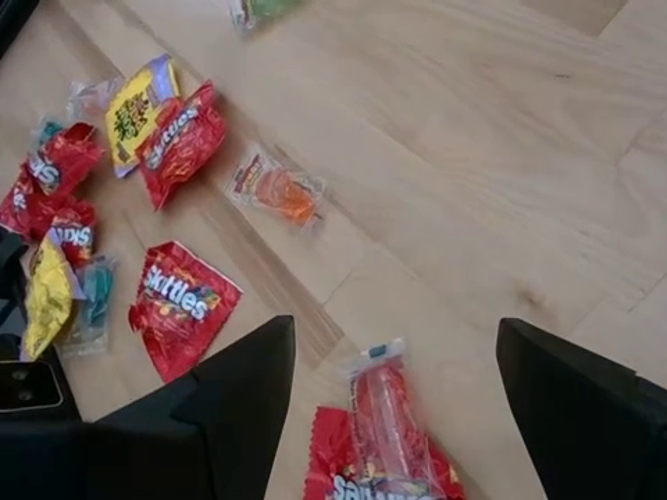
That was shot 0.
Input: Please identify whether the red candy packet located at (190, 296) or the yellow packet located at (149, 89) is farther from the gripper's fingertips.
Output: the yellow packet
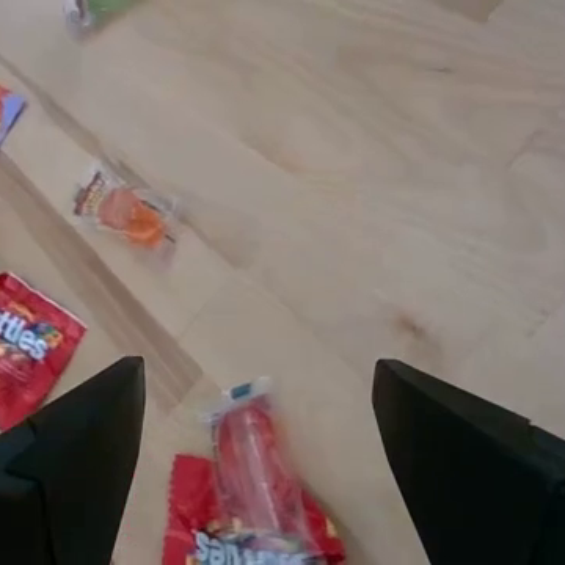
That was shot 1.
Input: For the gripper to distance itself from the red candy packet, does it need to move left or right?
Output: right
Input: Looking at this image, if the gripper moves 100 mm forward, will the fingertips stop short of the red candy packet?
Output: yes
